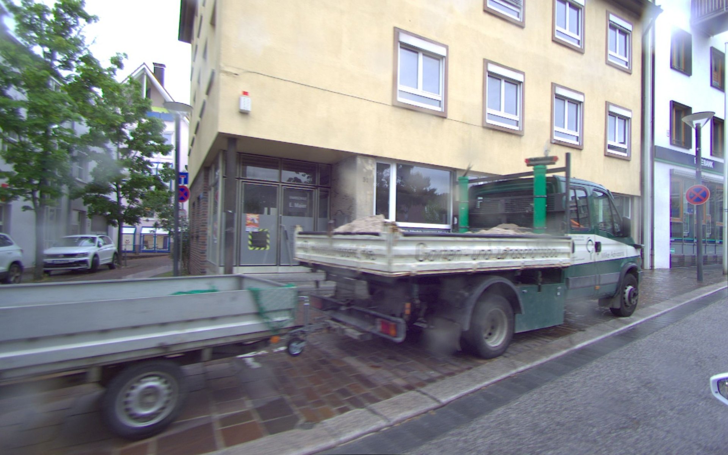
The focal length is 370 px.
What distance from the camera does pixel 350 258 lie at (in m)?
3.99

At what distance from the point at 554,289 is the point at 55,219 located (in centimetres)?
2451

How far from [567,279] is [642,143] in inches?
514

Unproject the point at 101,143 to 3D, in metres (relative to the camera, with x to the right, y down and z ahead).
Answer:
(-15.27, -4.79, 21.52)

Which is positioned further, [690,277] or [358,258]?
[690,277]

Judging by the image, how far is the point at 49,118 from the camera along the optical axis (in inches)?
443

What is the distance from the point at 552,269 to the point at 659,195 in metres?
13.9

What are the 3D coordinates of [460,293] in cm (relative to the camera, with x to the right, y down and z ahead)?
(104, 67, 414)

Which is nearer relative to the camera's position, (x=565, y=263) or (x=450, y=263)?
(x=450, y=263)

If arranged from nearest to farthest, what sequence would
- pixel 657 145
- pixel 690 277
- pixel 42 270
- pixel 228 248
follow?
pixel 228 248, pixel 690 277, pixel 42 270, pixel 657 145

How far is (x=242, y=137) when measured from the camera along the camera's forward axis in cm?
778

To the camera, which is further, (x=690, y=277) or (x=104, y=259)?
(x=104, y=259)

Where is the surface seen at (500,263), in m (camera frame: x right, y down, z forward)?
(1.56, 0.38, 4.35)

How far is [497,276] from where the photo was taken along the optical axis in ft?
14.9

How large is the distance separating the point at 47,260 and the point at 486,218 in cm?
1696

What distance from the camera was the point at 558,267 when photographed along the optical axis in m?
5.26

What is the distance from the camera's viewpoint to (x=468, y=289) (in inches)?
166

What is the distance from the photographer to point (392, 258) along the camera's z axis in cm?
350

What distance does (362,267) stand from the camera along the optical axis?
378 centimetres

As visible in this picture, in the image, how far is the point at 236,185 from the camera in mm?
8997

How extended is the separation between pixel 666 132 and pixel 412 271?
700 inches

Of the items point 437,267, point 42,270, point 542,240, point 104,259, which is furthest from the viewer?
point 104,259

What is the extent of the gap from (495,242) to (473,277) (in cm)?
47
